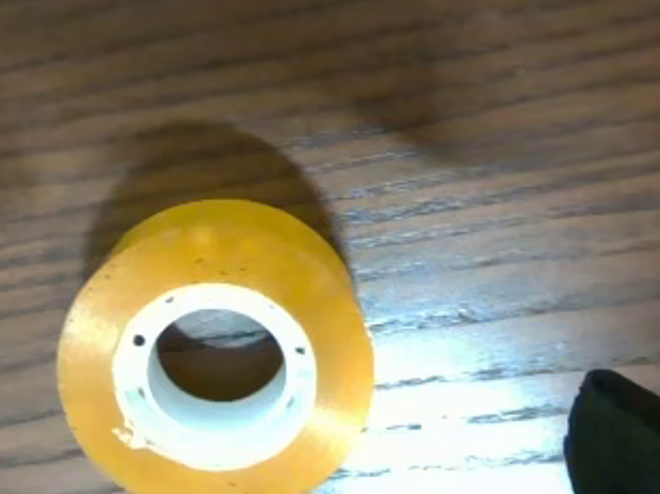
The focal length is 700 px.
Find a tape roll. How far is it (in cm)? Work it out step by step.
Position in the image: (213, 458)
Opposite edges: (65, 411), (360, 313)
Span in the image = √((360 − 65)² + (411 − 313)²) = 311 px
Actual span ≈ 5.5 cm
Depth = focal length × actual span / span in the image = 700 × 5.5 / 311 = 12.4 cm
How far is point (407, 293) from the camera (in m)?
0.14
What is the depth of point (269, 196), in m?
0.13
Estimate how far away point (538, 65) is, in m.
0.13
